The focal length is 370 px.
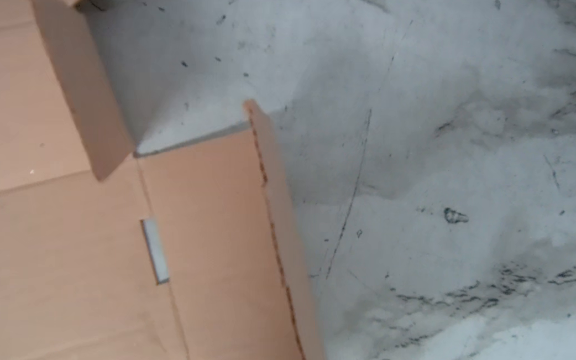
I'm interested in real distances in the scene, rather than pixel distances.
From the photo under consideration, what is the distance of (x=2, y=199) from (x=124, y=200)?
34 mm

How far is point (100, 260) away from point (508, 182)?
13.6 centimetres

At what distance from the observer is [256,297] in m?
0.122

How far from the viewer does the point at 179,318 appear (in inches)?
4.79

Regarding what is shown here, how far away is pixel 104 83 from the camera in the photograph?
0.403 ft

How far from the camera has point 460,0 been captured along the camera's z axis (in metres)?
0.124

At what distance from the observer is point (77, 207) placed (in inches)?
4.82

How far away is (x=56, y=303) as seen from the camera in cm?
12.2

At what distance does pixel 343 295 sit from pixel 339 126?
2.05 inches

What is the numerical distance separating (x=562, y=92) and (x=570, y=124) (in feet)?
0.036

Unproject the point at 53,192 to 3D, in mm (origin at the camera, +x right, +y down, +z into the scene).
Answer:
(-70, 4, 122)

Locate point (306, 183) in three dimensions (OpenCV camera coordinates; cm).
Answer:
(0.7, 0.1, 12.3)

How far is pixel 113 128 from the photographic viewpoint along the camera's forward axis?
0.119 m

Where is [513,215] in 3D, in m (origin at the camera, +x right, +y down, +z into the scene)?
(0.079, 0.012, 0.121)

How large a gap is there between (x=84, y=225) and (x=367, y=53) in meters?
0.103

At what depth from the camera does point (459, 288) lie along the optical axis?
0.120 m

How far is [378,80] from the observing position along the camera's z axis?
124mm

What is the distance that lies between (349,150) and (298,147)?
17mm
